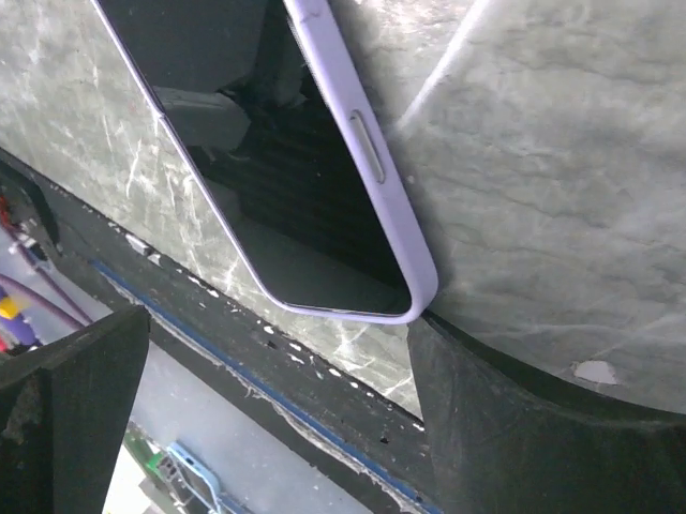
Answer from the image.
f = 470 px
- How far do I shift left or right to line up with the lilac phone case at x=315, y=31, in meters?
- 0.010 meters to the right.
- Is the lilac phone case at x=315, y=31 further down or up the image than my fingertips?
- Up.
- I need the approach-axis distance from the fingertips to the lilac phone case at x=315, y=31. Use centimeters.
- Approximately 2.4 centimeters.
